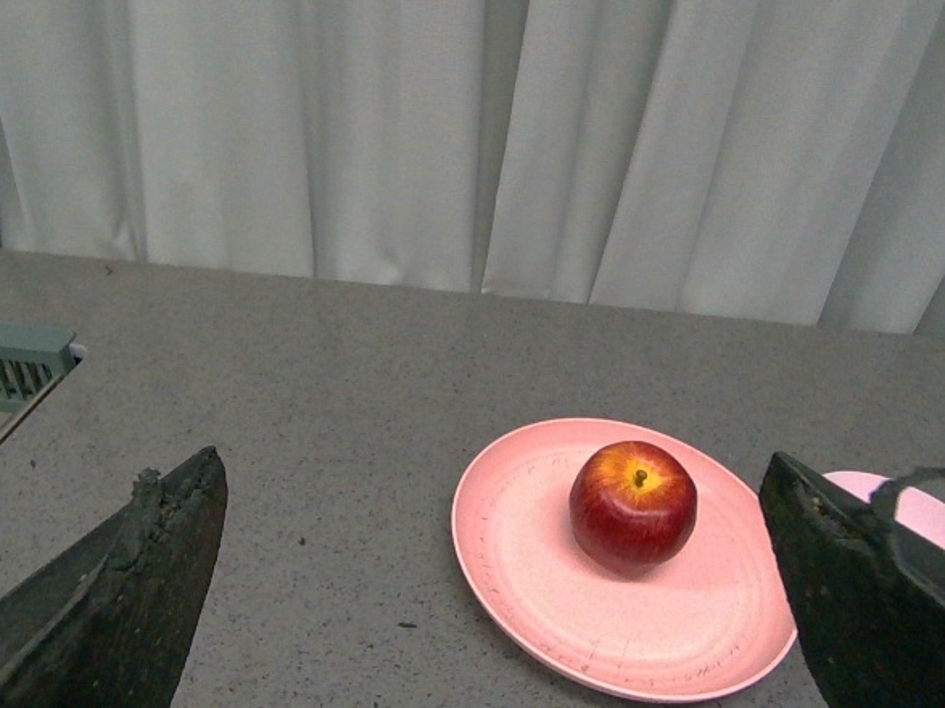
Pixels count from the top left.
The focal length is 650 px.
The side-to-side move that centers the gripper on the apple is 0.114 m right.
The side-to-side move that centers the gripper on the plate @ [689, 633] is 0.150 m right.
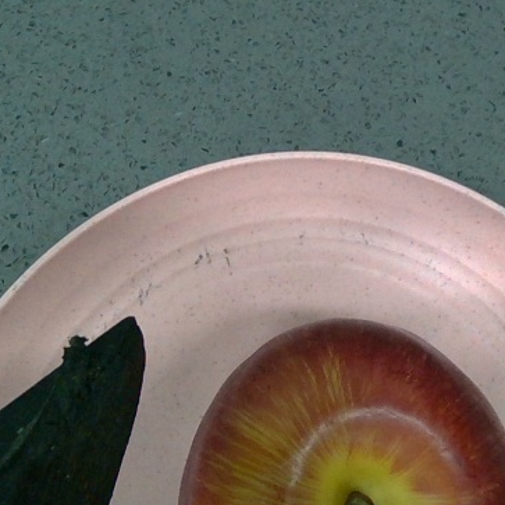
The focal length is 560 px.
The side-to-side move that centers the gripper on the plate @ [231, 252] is 0.040 m left.
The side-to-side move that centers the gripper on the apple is 0.005 m left.
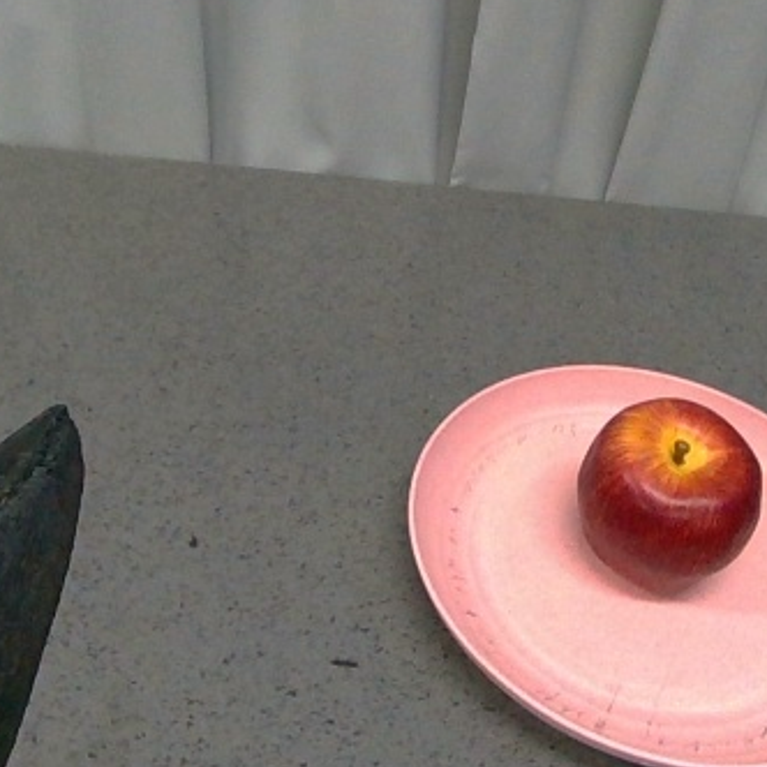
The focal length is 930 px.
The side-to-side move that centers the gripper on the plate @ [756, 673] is 0.154 m right.
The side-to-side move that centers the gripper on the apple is 0.117 m right.
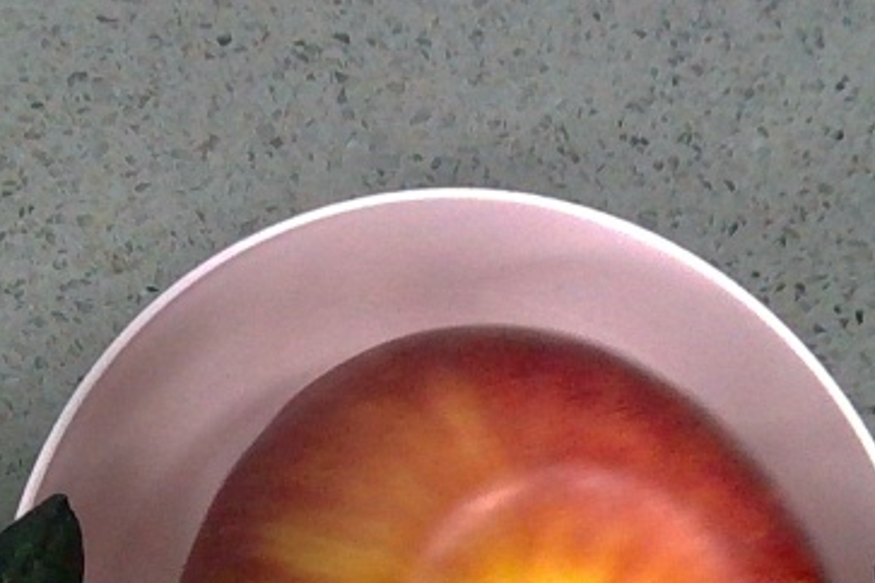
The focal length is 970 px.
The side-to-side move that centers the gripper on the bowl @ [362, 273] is 0.013 m left.
